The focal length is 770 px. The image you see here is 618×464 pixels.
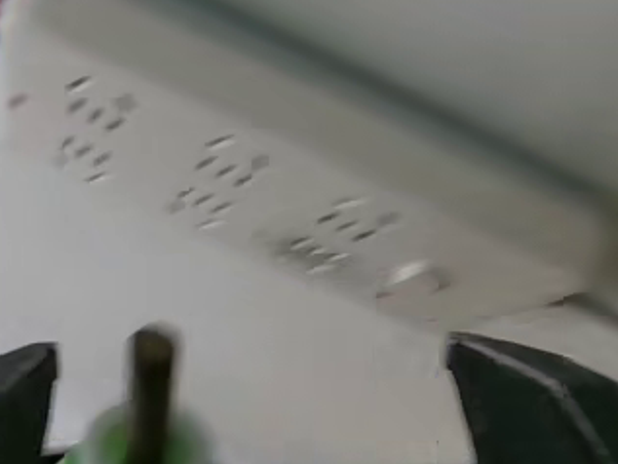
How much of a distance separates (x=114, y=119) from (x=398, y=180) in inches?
3.05

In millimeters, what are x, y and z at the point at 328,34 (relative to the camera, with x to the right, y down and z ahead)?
(4, -50, 199)

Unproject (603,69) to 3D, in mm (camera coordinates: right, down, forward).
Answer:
(65, -36, 184)

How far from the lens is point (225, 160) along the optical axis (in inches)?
8.27

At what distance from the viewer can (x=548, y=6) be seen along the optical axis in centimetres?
17.1

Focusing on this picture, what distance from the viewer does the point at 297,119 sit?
197mm

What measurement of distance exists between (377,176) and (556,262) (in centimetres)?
5.4

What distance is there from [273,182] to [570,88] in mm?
76

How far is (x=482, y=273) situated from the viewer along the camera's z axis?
228 millimetres

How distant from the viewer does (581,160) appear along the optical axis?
217 mm

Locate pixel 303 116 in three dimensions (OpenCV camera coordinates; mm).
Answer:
(-2, -29, 197)

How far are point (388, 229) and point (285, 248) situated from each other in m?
0.038

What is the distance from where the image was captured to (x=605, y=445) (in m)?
0.074

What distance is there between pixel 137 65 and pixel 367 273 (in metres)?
0.098

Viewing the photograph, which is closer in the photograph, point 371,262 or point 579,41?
point 579,41

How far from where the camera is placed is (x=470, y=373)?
0.105 m

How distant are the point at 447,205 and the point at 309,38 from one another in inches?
2.21

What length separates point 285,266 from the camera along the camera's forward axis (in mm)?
249

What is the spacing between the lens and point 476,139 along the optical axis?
0.215 metres
